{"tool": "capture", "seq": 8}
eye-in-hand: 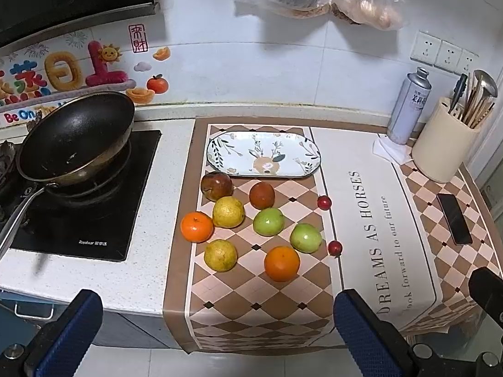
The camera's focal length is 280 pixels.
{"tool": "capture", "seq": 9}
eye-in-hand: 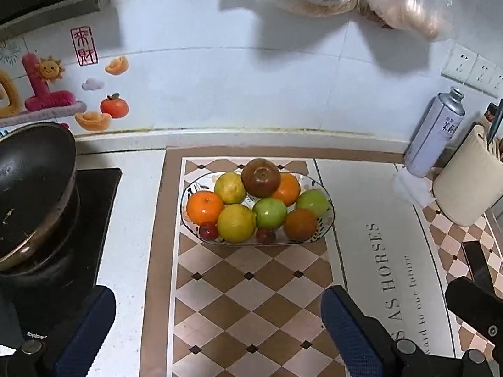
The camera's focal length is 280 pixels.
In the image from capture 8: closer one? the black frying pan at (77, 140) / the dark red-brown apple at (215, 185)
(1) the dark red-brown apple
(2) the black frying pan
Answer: 1
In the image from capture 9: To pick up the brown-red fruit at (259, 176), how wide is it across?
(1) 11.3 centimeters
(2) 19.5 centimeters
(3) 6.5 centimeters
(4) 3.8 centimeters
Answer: 3
